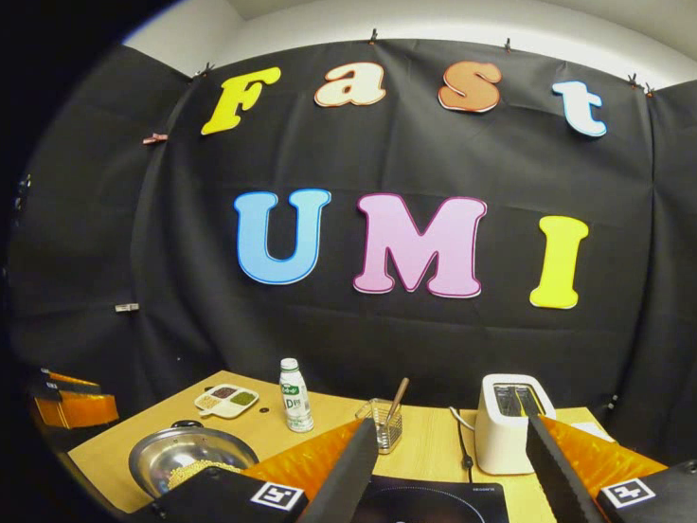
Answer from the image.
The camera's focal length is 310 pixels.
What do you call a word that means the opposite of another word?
It is called an antonym.
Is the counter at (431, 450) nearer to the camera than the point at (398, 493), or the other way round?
the point at (398, 493)
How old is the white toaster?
The photo can't tell that.
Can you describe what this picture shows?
It shows a wooden table with a metal bowl, a bottle, a wire basket, a toaster and a black cooktop, in front of a black cloth with colourful letters, with gripper fingers at the bottom.
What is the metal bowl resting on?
The metal bowl is resting on the wooden table.
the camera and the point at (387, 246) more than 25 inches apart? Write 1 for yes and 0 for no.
1
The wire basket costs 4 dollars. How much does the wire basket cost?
4 dollars.
